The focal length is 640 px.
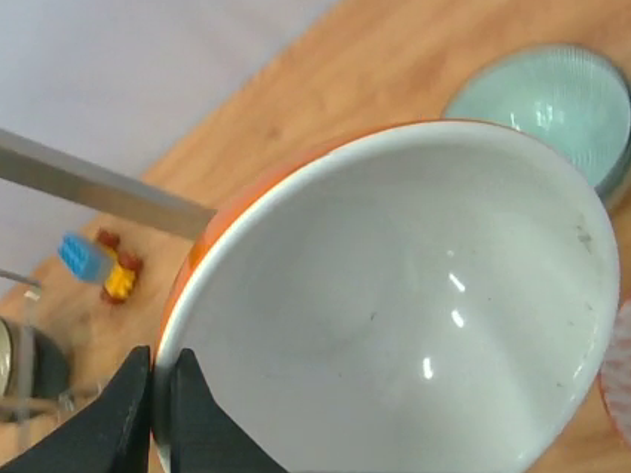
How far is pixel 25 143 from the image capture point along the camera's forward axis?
24.1 cm

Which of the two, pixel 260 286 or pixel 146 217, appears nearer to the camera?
pixel 260 286

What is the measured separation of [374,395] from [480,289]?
1.71 inches

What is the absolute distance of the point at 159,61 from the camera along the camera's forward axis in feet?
2.12

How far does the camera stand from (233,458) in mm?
81

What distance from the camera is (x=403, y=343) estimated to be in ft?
0.65

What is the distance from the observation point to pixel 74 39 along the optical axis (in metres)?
0.59

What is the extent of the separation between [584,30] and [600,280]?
1.206ft

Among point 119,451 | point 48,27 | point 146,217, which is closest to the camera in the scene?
point 119,451

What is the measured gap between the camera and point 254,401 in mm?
176

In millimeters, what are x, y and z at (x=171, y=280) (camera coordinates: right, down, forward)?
(-158, 49, 686)

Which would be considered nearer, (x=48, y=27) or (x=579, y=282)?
(x=579, y=282)

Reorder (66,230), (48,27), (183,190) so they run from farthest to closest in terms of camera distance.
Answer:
(66,230), (183,190), (48,27)

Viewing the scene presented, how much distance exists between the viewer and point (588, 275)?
0.575ft

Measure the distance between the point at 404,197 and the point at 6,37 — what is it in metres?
0.54

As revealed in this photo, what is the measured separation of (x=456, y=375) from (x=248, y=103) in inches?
21.18

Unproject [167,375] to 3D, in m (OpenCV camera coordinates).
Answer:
(-0.029, 0.027, 0.121)

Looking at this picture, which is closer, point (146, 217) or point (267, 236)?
point (267, 236)

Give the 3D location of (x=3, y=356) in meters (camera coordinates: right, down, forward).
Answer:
(-0.352, 0.136, 0.667)

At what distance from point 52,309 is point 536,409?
2.478 feet

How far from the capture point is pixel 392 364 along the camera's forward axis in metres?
0.20

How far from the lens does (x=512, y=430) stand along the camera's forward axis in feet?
0.63
